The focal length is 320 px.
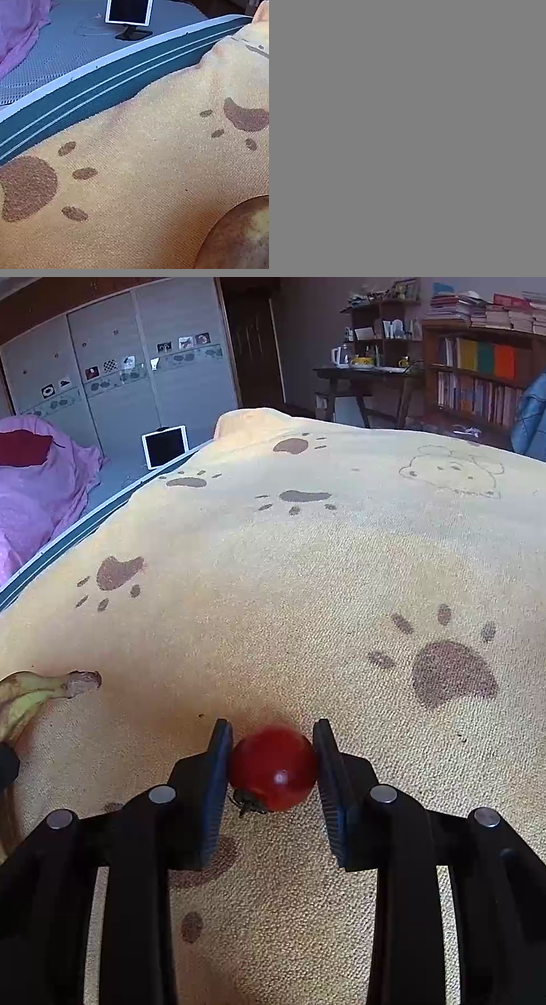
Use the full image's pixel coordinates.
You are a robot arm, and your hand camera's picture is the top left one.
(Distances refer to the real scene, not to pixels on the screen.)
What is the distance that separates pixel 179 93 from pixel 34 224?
0.477ft

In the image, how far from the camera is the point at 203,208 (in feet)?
0.53

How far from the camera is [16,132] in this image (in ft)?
0.80

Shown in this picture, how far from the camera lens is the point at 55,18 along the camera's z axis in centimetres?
187.3

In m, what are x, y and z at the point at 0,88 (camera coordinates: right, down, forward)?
(-0.492, -0.184, 1.073)

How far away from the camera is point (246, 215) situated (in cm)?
11.1

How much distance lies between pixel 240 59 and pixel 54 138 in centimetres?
20.3

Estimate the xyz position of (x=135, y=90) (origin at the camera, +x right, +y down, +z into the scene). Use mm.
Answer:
(-1, -39, 286)

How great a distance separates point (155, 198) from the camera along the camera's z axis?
0.17 meters

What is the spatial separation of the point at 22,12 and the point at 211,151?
161.7cm

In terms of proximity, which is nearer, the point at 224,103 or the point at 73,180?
the point at 73,180

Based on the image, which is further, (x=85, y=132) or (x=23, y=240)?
(x=85, y=132)

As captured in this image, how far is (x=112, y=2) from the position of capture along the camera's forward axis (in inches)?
54.95

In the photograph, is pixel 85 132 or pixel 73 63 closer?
pixel 85 132

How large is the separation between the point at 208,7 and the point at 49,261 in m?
4.25

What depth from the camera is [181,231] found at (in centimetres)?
15.1

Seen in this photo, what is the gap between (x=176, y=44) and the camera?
0.39 metres
